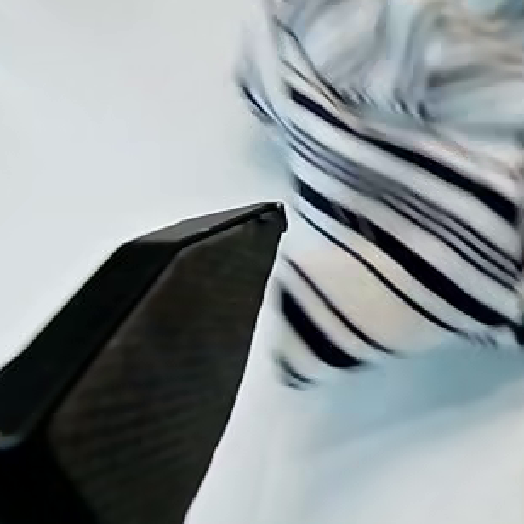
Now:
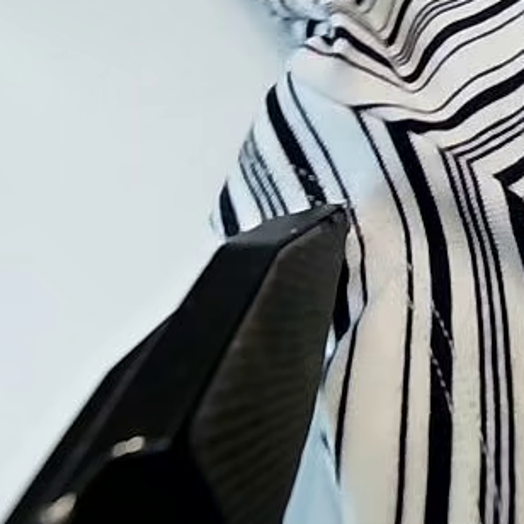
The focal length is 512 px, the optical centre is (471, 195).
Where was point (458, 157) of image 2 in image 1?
moved
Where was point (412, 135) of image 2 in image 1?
moved
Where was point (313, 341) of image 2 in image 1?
on the gripper
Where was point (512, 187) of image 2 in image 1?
moved
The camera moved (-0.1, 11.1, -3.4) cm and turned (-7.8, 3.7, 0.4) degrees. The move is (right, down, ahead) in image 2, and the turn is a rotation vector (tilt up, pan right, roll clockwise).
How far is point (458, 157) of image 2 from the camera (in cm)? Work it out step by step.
Same point in image 1: it moved, so can't triangulate
Estimated depth ≈ 11.3 cm
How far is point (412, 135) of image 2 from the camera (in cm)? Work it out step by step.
Same point in image 1: it moved, so can't triangulate
Estimated depth ≈ 11.3 cm
